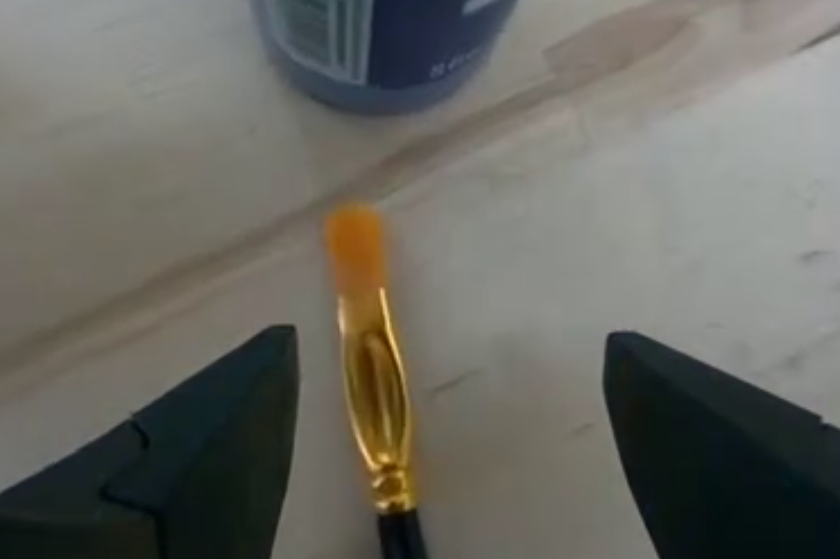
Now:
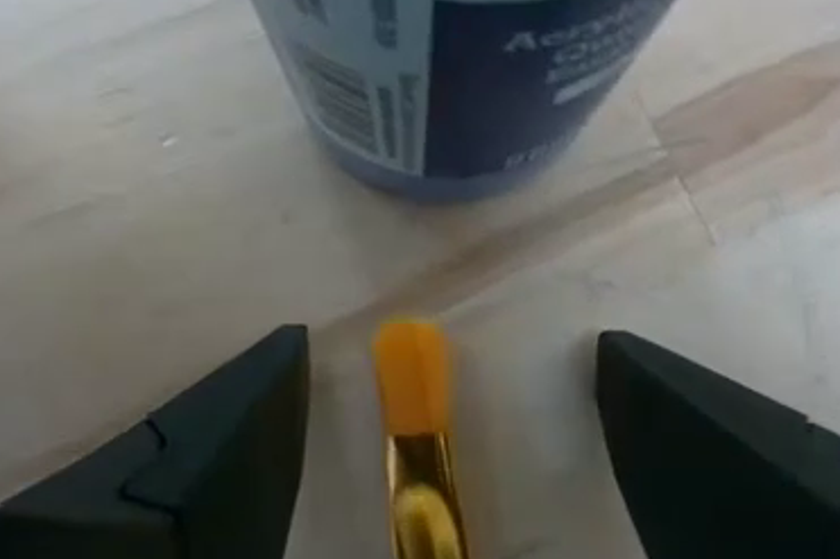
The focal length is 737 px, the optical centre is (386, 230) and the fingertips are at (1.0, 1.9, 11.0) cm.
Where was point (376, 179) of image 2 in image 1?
[326, 95]
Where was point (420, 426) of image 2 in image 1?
[365, 290]
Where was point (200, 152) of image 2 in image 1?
[175, 80]
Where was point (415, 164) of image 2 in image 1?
[360, 71]
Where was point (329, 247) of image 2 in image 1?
[286, 155]
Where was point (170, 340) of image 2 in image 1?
[154, 234]
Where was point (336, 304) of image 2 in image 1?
[293, 199]
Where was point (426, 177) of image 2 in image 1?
[368, 85]
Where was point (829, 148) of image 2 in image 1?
[681, 71]
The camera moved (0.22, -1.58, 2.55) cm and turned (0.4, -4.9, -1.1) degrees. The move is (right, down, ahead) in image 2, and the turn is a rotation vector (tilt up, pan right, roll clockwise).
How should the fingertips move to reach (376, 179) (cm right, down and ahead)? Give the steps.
Match in image 1: (326, 95)
Lens distortion: small
Corrected for the turn = (326, 95) rotated by (-0.4, 4.9, 1.1) degrees = (392, 100)
Disparity in y = 100 − 179 = -79 px
Pixels from centre = 100 − 230 = -130 px
Depth = (focal length × move down − pixels from centre × move ahead) / disparity = (737 × (-1.58) − (-130) × 2.55) / (-79) = (-1164.46 − (-331.5)) / (-79) = -832.96 / (-79) = 10.5 cm
Right of the camera = (x − centre x) × depth / focal length = (376 − 386) × 10.5 / 737 = -0.1 cm
Down from the camera = (y − centre y) × depth / focal length = (179 − 230) × 10.5 / 737 = -0.7 cm
From the fingertips = (right, down, depth) − fingertips = (-0.1, -0.7, 10.5) − (1.0, 1.9, 11.0) = (-1.1, -2.6, -0.5) cm
Would the fingertips close on that exact spot? no
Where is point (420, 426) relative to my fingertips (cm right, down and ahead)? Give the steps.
Match in image 1: (365, 290)
Lens distortion: small
Corrected for the turn = (365, 290) rotated by (-0.4, 4.9, 1.1) degrees = (427, 295)
Disparity in y = 295 − 426 = -131 px
Pixels from centre = 295 − 230 = 65 px
Depth = (focal length × move down − pixels from centre × move ahead) / disparity = (737 × (-1.58) − 65 × 2.55) / (-131) = (-1164.46 − 165.75) / (-131) = -1330.21 / (-131) = 10.2 cm
Right of the camera = (x − centre x) × depth / focal length = (420 − 386) × 10.2 / 737 = 0.5 cm
Down from the camera = (y − centre y) × depth / focal length = (426 − 230) × 10.2 / 737 = 2.7 cm
From the fingertips = (right, down, depth) − fingertips = (0.5, 2.7, 10.2) − (1.0, 1.9, 11.0) = (-0.5, 0.8, -0.8) cm
Would the fingertips close on that exact spot? yes
